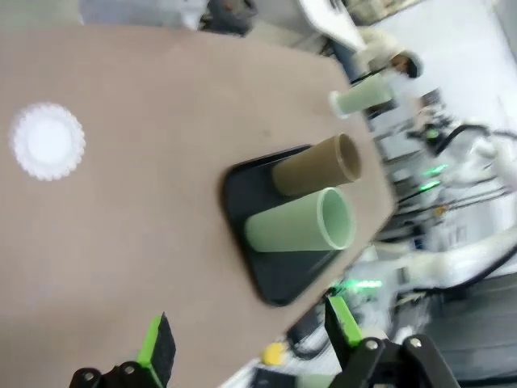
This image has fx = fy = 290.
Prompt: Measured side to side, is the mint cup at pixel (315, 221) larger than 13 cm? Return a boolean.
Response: false

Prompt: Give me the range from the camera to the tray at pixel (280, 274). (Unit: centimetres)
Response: about 51.7 cm

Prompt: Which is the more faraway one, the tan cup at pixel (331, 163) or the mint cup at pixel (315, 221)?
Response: the tan cup

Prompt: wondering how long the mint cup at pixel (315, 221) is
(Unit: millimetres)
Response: about 169 mm

